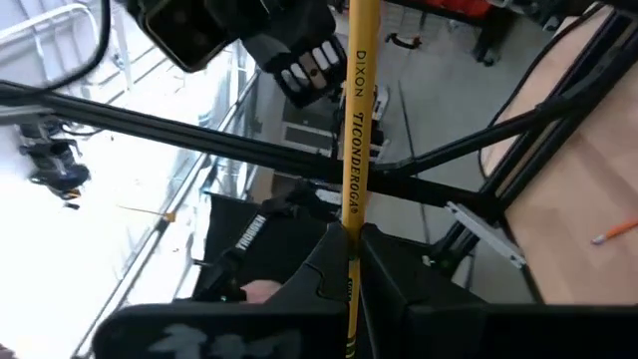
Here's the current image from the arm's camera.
**Question:** From this vantage point, how far off is the spot at (226, 115)?
**Answer:** approximately 4.89m

**Question:** Judging from the image, how far is the spot at (226, 115) from the spot at (436, 85)?
**Answer:** approximately 3.03m

**Question:** The spot at (436, 85) and the spot at (377, 329): which is further from the camera?
**Answer:** the spot at (436, 85)

**Question:** In terms of distance to the camera, which is greater: the spot at (85, 336) or the spot at (602, 180)?
**Answer:** the spot at (85, 336)

**Question:** How much distance separates the camera from the spot at (140, 98)?
**Answer:** approximately 3.43m

**Question:** What's the camera depth reading for the spot at (629, 165)?
**Answer:** approximately 0.38m

**Question:** In three-dimensional space, how far apart are the spot at (602, 180) and the spot at (85, 336)?
**Answer:** approximately 4.08m

**Question:** How long would a straight line from the spot at (140, 98) to the spot at (629, 165) be?
**Answer:** approximately 3.93m

